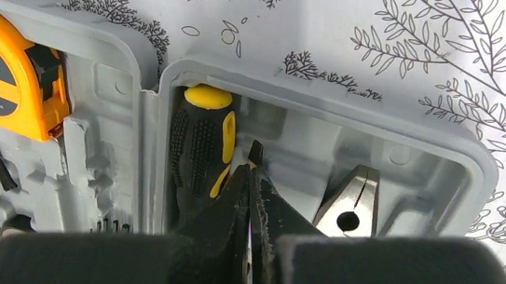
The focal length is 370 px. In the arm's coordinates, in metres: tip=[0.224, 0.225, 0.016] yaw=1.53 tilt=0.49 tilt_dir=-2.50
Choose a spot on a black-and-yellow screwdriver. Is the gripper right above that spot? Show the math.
Black-and-yellow screwdriver: at (203, 125)
Going straight down, the gripper lands at: (261, 156)
Gap right in the picture ≈ -0.018 m
Gap up in the picture ≈ 0.022 m
Picture right, in the arm's axes = (cos(yaw), sin(yaw)) = (cos(1.53), sin(1.53)) = (0.041, 0.999)
Picture up, in the arm's axes = (-sin(yaw), cos(yaw)) = (-0.999, 0.041)
Move = gap right · picture right + gap up · picture up = -0.018 · (0.041, 0.999) + 0.022 · (-0.999, 0.041) = (-0.023, -0.017) m
Target = tip + move = (0.224, 0.225) + (-0.023, -0.017) = (0.201, 0.208) m
Length of the move = √((-0.023)² + (-0.017)²) = 0.029 m
Lined up (within 0.02 m)? 0.029 ≥ 0.02, so no
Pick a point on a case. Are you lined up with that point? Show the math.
Case: at (105, 169)
Going straight down, the gripper lands at: (261, 156)
Gap right in the picture ≈ -0.082 m
Gap up in the picture ≈ -0.020 m
Picture right, in the arm's axes = (cos(yaw), sin(yaw)) = (cos(1.53), sin(1.53)) = (0.041, 0.999)
Picture up, in the arm's axes = (-sin(yaw), cos(yaw)) = (-0.999, 0.041)
Move = gap right · picture right + gap up · picture up = -0.082 · (0.041, 0.999) + (-0.020) · (-0.999, 0.041) = (0.017, -0.083) m
Target = tip + move = (0.224, 0.225) + (0.017, -0.083) = (0.241, 0.142) m
Length of the move = √(0.017² + (-0.083)²) = 0.085 m
Lined up (within 0.02 m)? 0.085 ≥ 0.02, so no
